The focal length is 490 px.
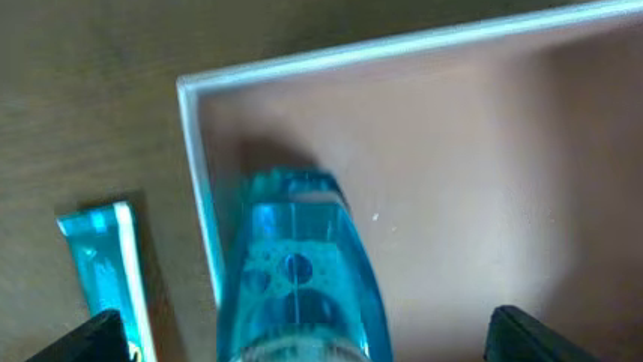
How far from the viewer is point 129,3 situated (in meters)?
0.232

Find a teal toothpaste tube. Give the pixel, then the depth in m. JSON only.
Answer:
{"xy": [105, 284], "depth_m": 0.229}

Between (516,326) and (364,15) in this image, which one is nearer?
(516,326)

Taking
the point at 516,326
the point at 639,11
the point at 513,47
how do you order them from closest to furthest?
the point at 516,326 < the point at 639,11 < the point at 513,47

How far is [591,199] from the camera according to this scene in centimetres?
23.8

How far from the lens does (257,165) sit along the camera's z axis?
237 millimetres

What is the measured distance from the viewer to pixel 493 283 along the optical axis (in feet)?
0.791

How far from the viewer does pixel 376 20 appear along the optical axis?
9.16 inches

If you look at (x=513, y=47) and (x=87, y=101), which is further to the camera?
(x=87, y=101)

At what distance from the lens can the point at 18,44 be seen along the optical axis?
0.766 feet

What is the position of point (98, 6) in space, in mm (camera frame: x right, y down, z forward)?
(-109, -85, 232)

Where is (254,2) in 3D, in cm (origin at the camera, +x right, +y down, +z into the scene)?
(-3.2, -8.6, 23.2)

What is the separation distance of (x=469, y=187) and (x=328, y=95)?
82mm

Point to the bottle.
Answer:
(299, 289)

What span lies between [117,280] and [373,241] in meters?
0.123

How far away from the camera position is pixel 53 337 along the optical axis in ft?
0.803

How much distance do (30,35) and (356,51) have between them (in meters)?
0.180

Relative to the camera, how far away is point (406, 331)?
9.56 inches

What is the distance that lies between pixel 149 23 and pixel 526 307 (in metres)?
0.230
